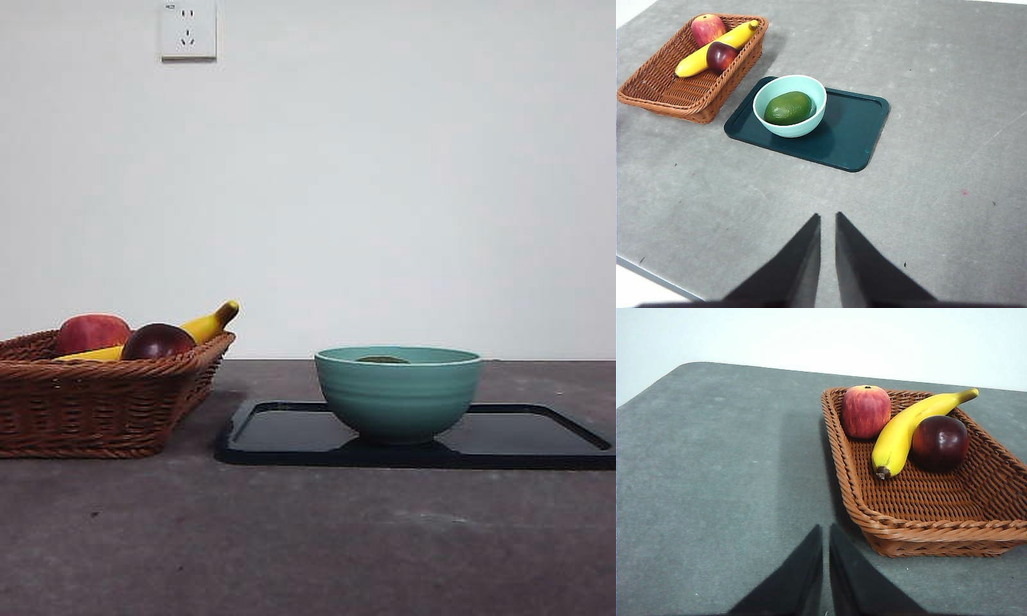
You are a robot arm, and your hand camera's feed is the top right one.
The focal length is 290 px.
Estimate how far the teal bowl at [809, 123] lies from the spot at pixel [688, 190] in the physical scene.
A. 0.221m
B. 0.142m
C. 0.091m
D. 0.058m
A
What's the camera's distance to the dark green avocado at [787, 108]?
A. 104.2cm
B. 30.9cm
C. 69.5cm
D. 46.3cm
D
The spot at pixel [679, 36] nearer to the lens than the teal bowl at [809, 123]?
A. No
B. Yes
A
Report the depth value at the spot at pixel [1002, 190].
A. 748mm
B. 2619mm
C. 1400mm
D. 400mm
D
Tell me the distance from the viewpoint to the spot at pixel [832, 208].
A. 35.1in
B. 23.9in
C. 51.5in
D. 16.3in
D
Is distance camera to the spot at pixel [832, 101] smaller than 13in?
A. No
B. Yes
A
